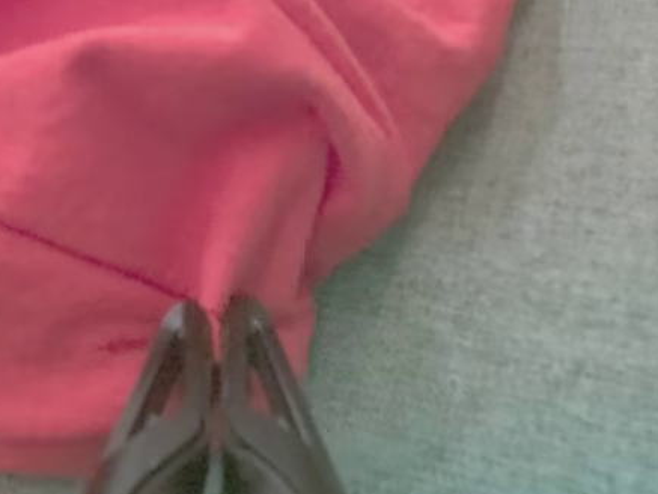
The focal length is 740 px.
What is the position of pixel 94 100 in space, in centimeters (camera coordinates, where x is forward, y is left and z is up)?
(10.0, 3.3, 2.1)

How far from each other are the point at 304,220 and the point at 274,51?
0.080 ft

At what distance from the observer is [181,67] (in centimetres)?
10.0

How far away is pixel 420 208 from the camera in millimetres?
137

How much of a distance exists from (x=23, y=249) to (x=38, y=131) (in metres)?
0.017

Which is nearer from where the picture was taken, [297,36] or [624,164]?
[297,36]

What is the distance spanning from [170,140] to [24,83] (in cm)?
2.2

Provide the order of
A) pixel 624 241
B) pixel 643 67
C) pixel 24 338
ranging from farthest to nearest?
pixel 643 67 → pixel 624 241 → pixel 24 338

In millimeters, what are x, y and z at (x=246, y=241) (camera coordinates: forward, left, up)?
(104, 12, 1)

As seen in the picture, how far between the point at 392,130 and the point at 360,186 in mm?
13

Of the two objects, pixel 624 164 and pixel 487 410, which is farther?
pixel 624 164

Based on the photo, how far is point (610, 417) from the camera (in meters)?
0.109

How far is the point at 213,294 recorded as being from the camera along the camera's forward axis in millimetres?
102

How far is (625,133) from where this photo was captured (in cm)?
14.2

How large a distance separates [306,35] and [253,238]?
0.034m

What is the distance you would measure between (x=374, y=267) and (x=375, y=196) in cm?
1.9

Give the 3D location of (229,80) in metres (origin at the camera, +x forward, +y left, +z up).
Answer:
(0.102, 0.014, 0.023)

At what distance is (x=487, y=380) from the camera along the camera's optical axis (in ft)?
0.376

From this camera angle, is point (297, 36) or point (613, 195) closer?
point (297, 36)

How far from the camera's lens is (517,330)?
0.119 meters

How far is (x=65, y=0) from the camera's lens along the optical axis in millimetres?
114

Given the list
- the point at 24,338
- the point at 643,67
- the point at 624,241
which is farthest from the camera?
the point at 643,67

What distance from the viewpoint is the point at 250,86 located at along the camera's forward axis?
0.338ft
